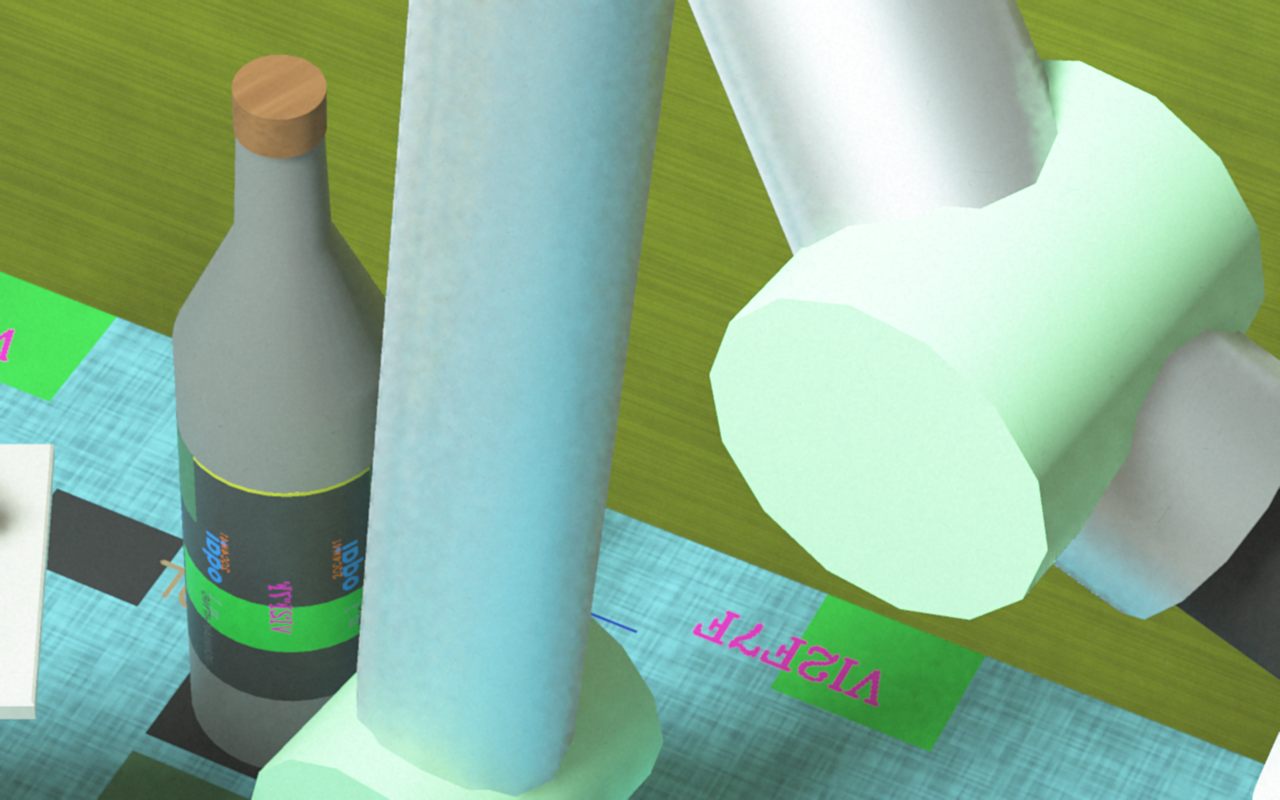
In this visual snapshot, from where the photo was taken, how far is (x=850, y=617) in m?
1.748

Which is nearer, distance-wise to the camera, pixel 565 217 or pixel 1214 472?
pixel 1214 472

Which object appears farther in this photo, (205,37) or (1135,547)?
(205,37)

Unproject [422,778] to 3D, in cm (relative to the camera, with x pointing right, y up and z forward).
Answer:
(-6.9, -12.1, 150.1)

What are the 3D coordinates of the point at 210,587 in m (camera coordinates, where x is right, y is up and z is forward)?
(-0.149, -0.065, 1.631)

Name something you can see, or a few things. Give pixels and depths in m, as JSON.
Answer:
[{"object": "bottle", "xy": [276, 429], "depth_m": 1.556}]

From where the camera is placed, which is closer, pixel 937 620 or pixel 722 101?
pixel 722 101

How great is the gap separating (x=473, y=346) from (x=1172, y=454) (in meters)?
0.290

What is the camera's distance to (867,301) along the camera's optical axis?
3.549ft

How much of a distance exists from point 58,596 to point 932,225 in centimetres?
71.0

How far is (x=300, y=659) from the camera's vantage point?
5.391 feet

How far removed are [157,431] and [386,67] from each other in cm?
34.5

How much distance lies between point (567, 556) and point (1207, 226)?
35.5 centimetres

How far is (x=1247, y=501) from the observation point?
1.121m

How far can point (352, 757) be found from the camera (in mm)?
1504

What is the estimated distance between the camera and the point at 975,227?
3.607 feet

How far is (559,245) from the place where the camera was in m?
1.313

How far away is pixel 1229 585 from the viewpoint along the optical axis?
1138 mm
